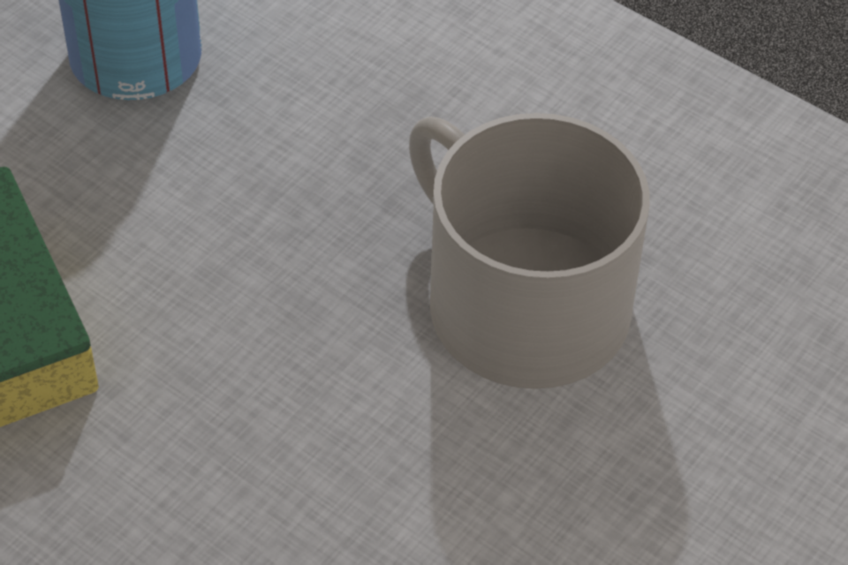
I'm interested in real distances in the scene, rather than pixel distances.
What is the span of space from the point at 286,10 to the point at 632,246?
0.275 m

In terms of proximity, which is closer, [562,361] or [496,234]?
[562,361]

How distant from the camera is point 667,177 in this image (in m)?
0.950

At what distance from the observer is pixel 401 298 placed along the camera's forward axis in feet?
2.960

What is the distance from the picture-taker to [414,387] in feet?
2.861

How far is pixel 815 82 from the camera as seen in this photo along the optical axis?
7.452 feet

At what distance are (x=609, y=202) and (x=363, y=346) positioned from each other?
0.126m

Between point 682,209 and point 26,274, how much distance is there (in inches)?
11.98

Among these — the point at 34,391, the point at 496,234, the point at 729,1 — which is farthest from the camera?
the point at 729,1

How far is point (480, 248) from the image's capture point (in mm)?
916

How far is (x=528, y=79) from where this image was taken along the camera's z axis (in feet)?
3.241

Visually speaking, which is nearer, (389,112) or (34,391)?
(34,391)

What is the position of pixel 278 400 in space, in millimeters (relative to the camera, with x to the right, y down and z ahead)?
(-63, 51, 867)

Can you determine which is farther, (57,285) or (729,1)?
(729,1)

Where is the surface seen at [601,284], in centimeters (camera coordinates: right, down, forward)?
(7.4, 0.1, 82.6)

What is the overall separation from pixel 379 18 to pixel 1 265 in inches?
9.96

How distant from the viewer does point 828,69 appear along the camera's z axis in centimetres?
228.5

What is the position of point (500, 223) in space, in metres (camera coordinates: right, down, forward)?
(0.035, -0.027, 0.918)

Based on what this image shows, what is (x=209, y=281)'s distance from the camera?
0.907 metres

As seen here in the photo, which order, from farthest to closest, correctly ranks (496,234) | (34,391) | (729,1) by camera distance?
(729,1), (496,234), (34,391)

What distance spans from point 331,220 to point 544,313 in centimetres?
14.3

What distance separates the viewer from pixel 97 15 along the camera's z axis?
0.924 meters

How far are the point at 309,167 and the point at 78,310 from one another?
0.436ft
